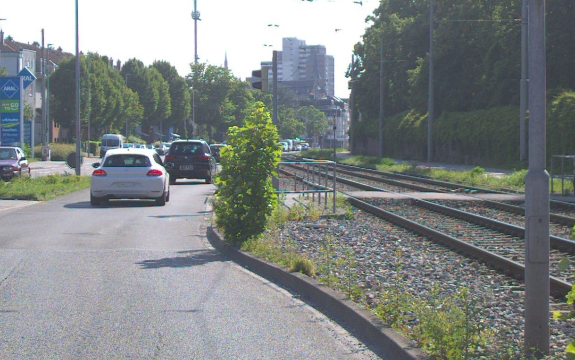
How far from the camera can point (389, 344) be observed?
39.0ft

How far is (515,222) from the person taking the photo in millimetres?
32035

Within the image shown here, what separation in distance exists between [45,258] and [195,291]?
509 centimetres

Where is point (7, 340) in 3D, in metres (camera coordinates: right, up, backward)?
(-2.17, -1.24, -12.51)

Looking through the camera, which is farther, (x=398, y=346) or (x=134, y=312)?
(x=134, y=312)

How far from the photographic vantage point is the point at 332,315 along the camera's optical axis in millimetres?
14436

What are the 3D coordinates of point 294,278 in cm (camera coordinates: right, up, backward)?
(7, -104, -1714)

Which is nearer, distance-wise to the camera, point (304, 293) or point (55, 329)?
point (55, 329)

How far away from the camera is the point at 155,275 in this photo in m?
18.4

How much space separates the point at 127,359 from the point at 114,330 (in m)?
1.78

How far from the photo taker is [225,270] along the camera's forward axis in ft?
63.7

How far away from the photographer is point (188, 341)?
12598 mm

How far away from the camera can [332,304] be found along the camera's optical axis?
48.5ft

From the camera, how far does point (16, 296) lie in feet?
52.4

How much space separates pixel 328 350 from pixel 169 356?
1.25 meters

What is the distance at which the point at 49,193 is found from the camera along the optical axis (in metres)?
41.5

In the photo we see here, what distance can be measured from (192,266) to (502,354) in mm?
9477

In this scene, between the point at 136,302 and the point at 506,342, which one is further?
the point at 136,302

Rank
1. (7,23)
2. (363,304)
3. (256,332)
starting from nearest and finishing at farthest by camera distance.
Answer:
1. (256,332)
2. (363,304)
3. (7,23)

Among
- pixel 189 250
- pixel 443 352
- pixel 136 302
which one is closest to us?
pixel 443 352

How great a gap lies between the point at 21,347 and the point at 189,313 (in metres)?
2.72

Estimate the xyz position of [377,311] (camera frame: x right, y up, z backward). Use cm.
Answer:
(78, -113, -1408)

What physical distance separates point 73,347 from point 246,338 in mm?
1452
